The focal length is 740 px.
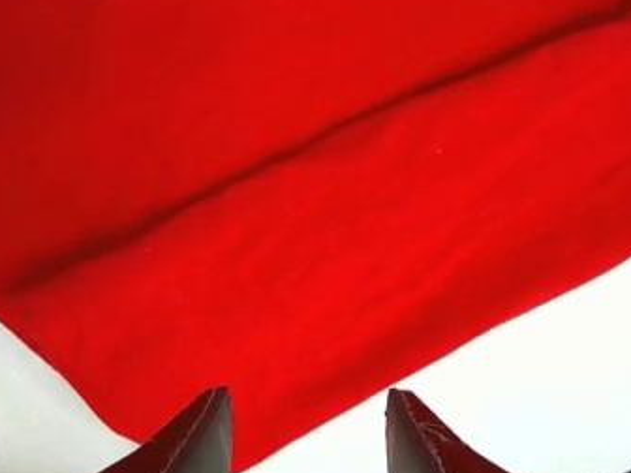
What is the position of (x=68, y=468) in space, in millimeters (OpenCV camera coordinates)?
(-93, 87, 269)

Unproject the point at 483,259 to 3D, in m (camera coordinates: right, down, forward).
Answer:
(0.060, 0.009, 0.266)

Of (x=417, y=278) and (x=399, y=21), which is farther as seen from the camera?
(x=417, y=278)

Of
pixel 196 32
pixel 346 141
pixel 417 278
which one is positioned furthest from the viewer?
pixel 417 278

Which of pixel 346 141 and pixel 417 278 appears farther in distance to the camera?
pixel 417 278

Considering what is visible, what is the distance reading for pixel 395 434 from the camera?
0.129 m

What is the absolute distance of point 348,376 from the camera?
27.9cm

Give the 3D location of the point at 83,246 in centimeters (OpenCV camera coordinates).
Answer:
(-7.0, 0.3, 22.2)

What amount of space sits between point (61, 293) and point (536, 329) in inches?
7.19

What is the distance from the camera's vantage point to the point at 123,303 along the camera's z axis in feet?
0.771

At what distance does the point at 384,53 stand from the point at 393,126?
23mm

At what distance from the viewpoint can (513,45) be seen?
0.740ft

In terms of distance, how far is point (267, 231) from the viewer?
0.236 metres

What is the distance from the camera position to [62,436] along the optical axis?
26.0 centimetres

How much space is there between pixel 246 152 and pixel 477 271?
0.099 meters

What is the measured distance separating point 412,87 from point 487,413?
160 millimetres

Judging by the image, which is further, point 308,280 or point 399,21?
point 308,280

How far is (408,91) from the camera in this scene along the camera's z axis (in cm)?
22.4

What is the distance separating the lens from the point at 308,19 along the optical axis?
0.205m

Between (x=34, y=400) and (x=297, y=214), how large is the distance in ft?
0.365

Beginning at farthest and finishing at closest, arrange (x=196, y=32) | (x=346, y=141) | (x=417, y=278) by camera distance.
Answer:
(x=417, y=278), (x=346, y=141), (x=196, y=32)

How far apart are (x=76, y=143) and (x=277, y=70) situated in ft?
0.192

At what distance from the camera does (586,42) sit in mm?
231
